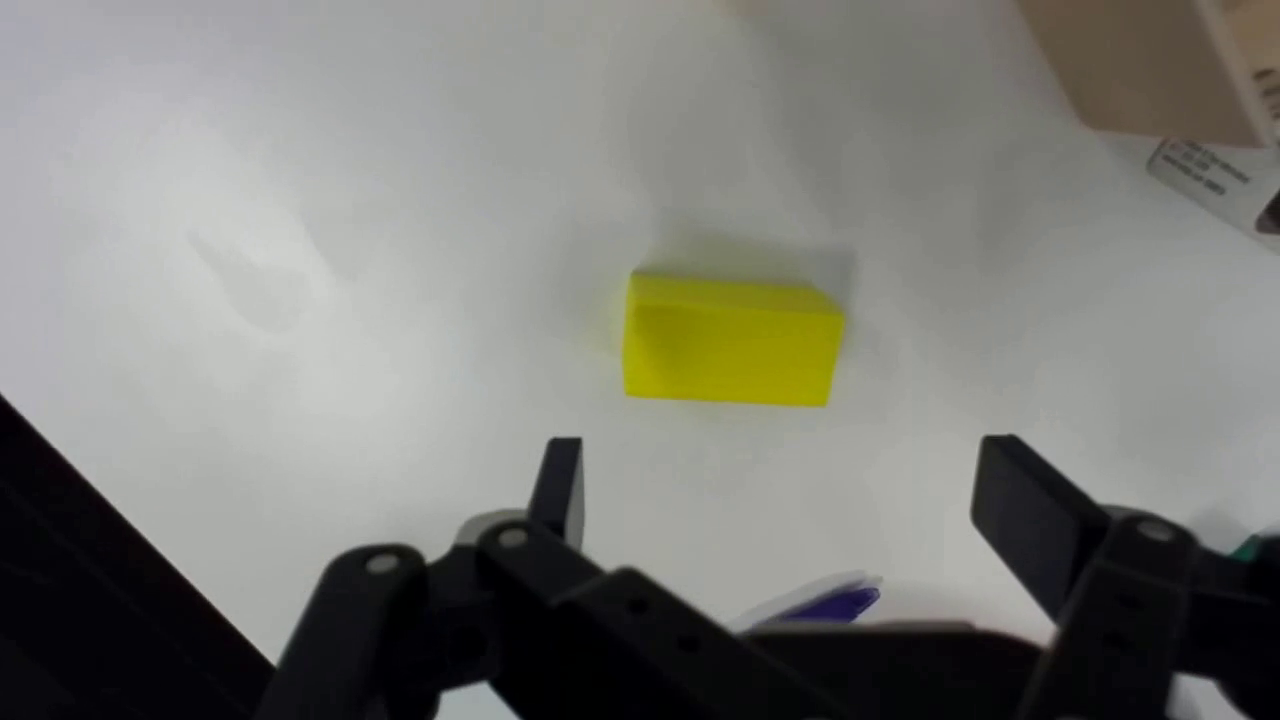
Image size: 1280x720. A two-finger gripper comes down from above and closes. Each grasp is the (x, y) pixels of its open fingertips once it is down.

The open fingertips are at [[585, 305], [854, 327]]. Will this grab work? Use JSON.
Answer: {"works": true}

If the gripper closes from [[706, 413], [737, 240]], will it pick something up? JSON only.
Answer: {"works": true}

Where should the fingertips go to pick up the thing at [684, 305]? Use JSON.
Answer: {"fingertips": [[708, 405], [733, 248]]}

